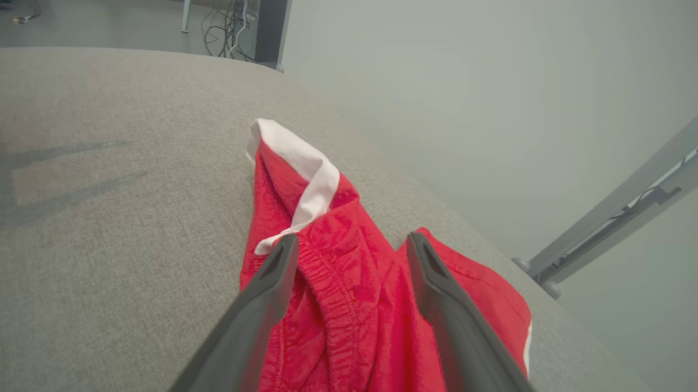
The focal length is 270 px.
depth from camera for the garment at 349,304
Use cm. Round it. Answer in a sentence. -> It's roughly 14 cm from the lens.
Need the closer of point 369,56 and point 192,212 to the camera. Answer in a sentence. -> Point 192,212 is closer.
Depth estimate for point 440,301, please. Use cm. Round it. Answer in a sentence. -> The camera is 7 cm from point 440,301.
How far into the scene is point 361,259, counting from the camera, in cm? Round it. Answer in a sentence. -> I'd say 17 cm.
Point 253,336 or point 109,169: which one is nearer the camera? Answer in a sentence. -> Point 253,336 is in front.
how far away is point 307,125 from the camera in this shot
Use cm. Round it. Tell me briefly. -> Looks like 38 cm.
